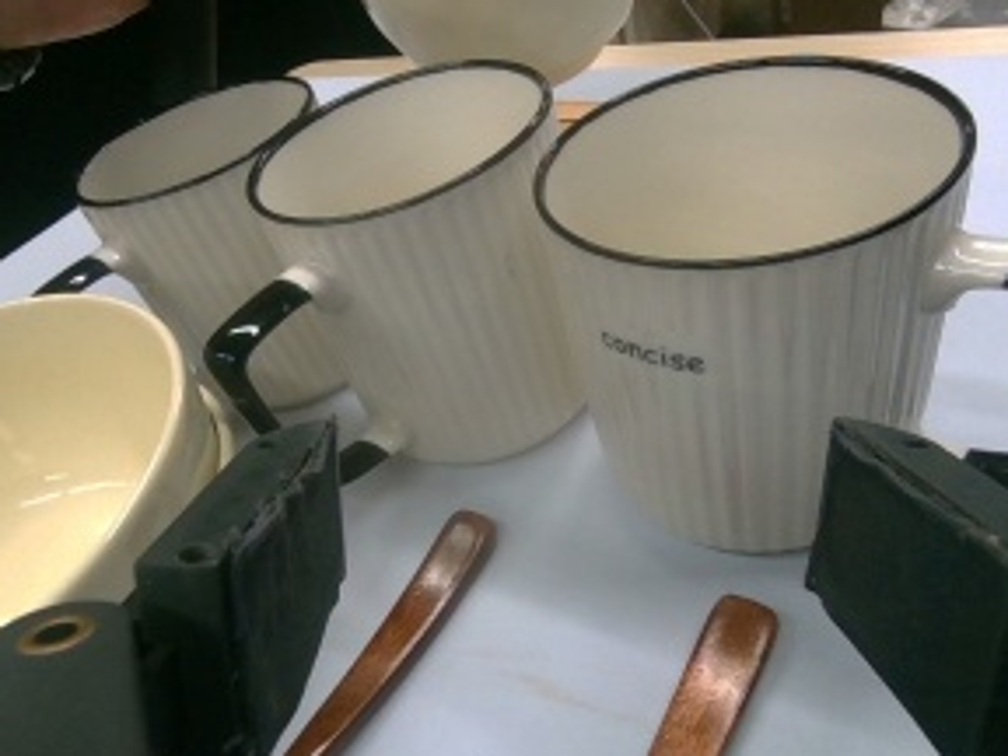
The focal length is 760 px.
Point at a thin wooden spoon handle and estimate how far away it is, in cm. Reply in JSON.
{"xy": [729, 656], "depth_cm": 17.6}
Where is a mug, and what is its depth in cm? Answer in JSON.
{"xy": [750, 194], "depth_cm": 20.7}
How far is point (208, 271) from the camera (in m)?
0.240
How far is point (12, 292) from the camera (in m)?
0.440
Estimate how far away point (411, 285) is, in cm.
19.1
